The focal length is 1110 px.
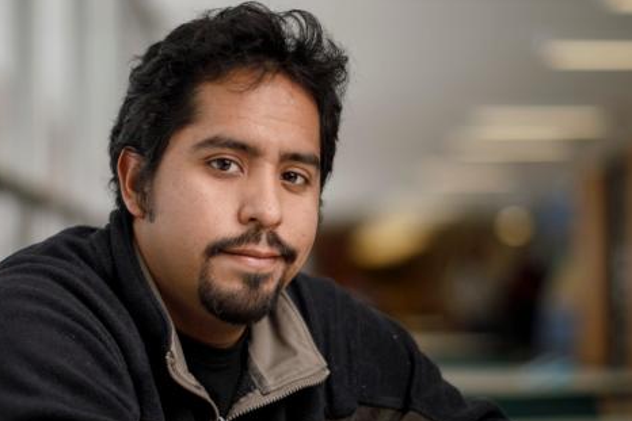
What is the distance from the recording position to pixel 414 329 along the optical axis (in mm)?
25001

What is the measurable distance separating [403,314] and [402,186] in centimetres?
1016

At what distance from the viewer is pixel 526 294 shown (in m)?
20.0

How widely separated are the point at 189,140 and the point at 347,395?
0.49 metres

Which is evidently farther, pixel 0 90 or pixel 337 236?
pixel 337 236

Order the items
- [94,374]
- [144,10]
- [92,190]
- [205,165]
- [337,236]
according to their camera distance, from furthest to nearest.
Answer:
[337,236]
[144,10]
[92,190]
[205,165]
[94,374]

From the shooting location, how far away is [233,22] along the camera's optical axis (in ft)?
5.43

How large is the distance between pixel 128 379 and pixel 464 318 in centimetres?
2725

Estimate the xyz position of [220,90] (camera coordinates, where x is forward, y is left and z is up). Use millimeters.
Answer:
(1637, 141, 177)

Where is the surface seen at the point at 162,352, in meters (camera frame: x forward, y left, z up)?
(1.53, 0.21, -0.20)

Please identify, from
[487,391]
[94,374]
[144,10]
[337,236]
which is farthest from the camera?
[337,236]

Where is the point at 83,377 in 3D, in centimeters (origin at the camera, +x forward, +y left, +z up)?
(129, 28, -20)

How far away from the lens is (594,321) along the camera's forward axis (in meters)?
17.3

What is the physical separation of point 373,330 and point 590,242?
16.3m

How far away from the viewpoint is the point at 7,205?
547cm

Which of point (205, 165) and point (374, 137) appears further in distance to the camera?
point (374, 137)

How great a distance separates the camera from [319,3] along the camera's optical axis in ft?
28.5

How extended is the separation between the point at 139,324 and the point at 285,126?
0.36 metres

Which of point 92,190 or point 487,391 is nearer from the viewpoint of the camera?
point 487,391

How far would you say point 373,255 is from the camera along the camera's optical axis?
101 ft

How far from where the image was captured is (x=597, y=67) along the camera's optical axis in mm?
8541

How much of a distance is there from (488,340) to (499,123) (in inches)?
302

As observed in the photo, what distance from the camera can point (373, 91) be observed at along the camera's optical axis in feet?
39.6
